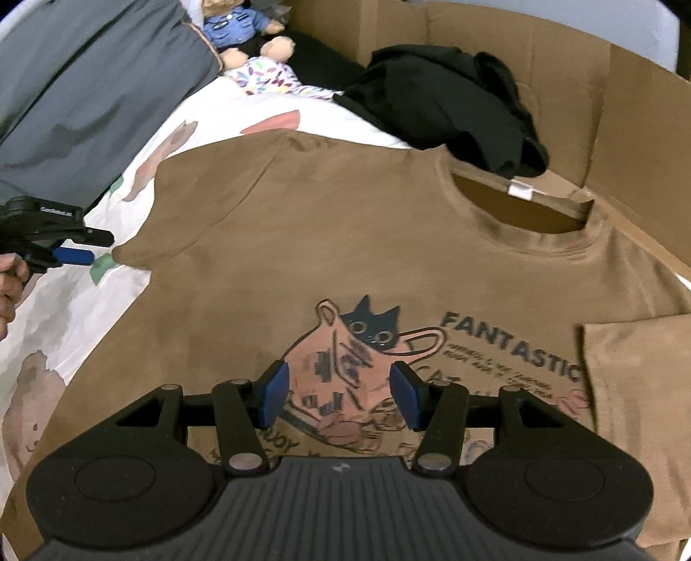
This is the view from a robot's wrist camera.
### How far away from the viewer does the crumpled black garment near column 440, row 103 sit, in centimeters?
About 31.8 cm

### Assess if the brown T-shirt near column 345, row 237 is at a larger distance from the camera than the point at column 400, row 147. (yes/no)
No

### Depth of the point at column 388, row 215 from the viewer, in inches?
About 11.8 in

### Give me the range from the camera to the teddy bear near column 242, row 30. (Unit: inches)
About 18.5 in

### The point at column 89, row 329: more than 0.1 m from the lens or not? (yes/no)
Yes

